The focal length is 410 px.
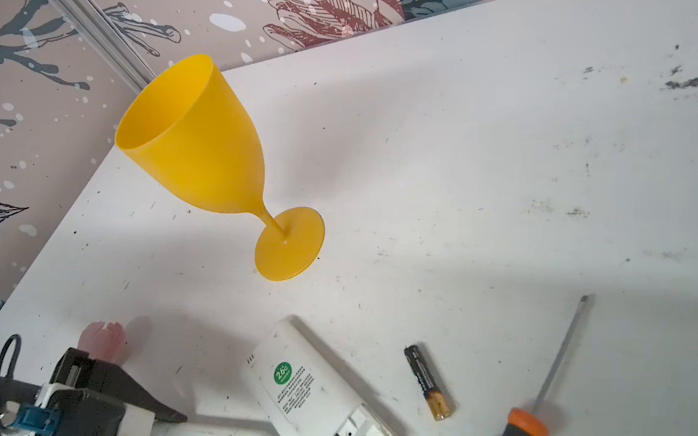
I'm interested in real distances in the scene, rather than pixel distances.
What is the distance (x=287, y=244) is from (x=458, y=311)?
16.3 cm

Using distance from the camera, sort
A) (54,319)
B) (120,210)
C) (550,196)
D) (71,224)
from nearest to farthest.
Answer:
(550,196) < (54,319) < (120,210) < (71,224)

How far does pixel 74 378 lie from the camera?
250 millimetres

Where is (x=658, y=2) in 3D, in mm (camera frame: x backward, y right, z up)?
(-351, 236, 155)

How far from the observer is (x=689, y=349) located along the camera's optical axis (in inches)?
8.68

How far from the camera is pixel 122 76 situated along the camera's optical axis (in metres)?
0.771

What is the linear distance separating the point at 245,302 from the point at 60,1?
0.666 metres

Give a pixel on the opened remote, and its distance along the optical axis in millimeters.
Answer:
(328, 421), 250 millimeters

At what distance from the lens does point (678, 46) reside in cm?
32.1

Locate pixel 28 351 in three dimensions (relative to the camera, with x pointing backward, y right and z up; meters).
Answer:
(-0.467, -0.407, -0.158)

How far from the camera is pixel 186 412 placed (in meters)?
0.320

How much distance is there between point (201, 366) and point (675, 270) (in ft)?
1.091

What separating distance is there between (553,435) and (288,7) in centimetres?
55.8

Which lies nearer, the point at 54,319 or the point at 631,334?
the point at 631,334

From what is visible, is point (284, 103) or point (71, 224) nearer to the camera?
point (284, 103)

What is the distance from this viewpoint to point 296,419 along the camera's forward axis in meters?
0.260

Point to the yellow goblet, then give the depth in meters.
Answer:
[205, 151], 0.251 meters

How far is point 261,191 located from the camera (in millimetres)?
315

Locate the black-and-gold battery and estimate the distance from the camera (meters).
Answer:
[428,383], 0.249 meters

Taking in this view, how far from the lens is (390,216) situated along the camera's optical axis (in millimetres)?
344
